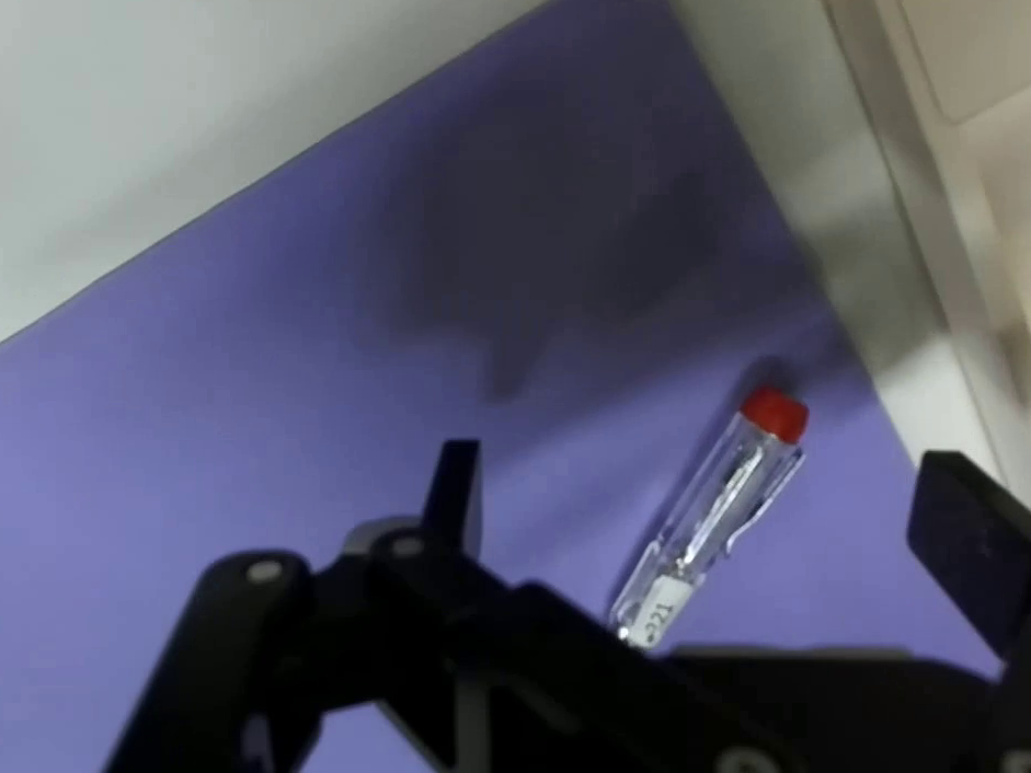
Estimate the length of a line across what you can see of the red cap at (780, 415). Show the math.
Physical size ~ 1.5 cm
Opposite edges: (747, 397), (805, 429)
Apparent size = sqrt((805 - 747)**2 + (429 - 397)**2) = 66 px
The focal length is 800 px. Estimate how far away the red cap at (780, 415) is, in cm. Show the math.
Distance from the camera = focal length * physical size / apparent size = 800 * 1.5 / 66 = 18.2 cm
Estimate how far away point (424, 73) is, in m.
0.174
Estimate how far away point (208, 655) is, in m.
0.091
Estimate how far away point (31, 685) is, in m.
0.204
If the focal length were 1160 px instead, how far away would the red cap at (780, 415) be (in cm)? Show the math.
Distance from the camera = focal length * physical size / apparent size = 1160 * 1.5 / 66 = 26.4 cm
